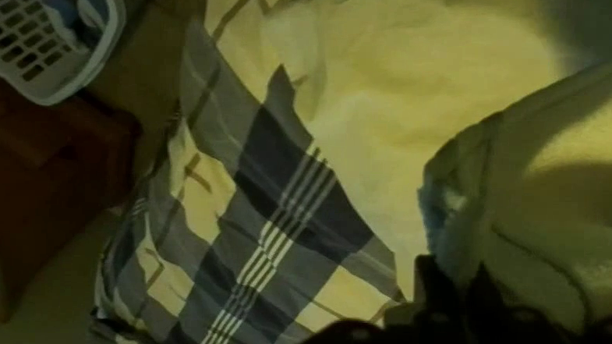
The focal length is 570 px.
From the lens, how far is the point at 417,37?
378 millimetres

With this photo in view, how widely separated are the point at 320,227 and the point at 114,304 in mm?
651

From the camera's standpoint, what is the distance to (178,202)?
751 millimetres

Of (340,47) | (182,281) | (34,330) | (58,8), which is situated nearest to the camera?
(340,47)

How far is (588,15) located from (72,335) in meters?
1.738

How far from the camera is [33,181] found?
1.630 m

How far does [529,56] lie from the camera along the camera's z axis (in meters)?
0.343

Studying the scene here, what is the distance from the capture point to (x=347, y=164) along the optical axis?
1.564ft

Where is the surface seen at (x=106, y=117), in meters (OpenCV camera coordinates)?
(-0.601, -0.162, 1.811)

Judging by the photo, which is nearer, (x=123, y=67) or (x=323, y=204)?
(x=323, y=204)

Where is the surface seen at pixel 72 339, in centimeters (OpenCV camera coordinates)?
(-68.5, 49.8, 171.5)

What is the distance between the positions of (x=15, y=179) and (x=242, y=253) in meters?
1.152

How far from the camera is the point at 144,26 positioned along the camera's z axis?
158.9cm

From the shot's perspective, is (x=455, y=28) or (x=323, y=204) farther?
(x=323, y=204)

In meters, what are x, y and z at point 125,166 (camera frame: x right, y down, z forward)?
(-0.578, -0.014, 1.903)

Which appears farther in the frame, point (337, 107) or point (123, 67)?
point (123, 67)

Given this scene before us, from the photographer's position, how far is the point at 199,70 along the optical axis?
0.597m

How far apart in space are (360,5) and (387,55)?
37 millimetres

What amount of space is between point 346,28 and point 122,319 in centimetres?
86.2

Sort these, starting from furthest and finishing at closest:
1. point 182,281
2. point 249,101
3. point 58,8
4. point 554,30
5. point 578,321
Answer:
point 58,8
point 182,281
point 249,101
point 554,30
point 578,321

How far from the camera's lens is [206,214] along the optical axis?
71.2 cm

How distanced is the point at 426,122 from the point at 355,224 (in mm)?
179

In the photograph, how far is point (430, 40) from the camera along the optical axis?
374 mm
